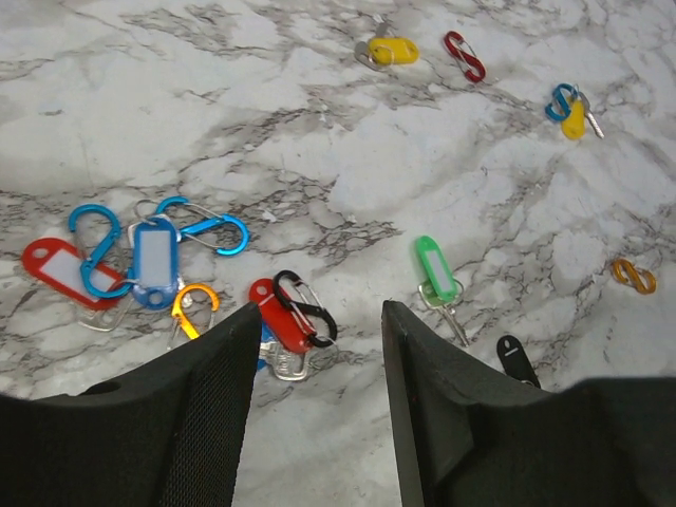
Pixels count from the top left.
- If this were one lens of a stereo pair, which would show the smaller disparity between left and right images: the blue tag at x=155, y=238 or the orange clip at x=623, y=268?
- The orange clip.
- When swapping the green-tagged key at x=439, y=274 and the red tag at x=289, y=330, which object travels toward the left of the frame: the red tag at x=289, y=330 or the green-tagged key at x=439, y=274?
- The green-tagged key.
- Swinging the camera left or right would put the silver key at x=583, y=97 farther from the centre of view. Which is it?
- Left.
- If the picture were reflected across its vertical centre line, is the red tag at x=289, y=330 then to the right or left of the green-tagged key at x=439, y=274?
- Right.
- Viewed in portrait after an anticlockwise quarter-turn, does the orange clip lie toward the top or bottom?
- Top.
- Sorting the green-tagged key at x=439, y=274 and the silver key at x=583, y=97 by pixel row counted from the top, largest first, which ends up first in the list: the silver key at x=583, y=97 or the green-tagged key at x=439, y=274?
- The green-tagged key.
